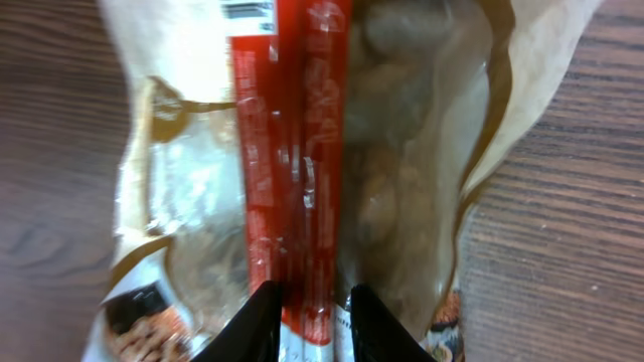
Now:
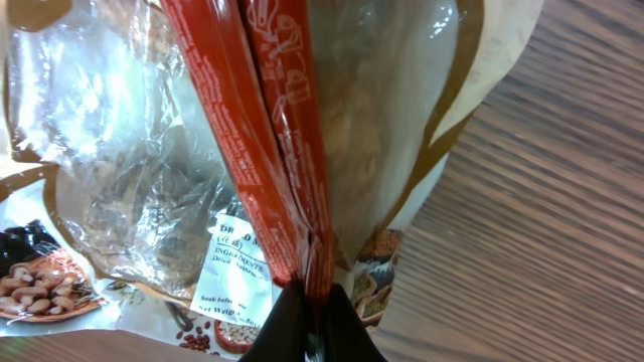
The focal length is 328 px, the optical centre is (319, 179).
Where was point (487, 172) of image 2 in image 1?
[618, 221]
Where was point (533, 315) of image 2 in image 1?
out of view
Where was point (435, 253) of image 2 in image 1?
[582, 311]
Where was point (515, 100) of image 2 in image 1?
[628, 148]
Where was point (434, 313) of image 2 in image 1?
out of view
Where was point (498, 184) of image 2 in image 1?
[636, 231]
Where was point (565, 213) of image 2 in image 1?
out of view
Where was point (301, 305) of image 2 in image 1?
on the gripper
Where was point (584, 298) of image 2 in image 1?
out of view
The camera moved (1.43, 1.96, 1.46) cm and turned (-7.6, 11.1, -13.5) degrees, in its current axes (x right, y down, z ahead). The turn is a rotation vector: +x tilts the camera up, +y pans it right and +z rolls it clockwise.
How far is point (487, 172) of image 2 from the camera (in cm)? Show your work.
Same point in image 1: (618, 221)
Lens distortion: small
Without the rotation = (618, 221) rotated by (7.6, -11.1, 13.5) degrees = (504, 226)
Parallax in y = 226 - 172 = 54 px
Pixels from centre = 226 - 179 = 47 px
Depth = (focal length * move down - pixels from centre * move ahead) / parallax = (328 * 1.96 - 47 * 1.46) / 54 = (642.88 - 68.62) / 54 = 574.26 / 54 = 10.6 cm
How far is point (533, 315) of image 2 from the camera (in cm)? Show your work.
Same point in image 1: out of view, so can't triangulate
Depth ≈ 11.7 cm
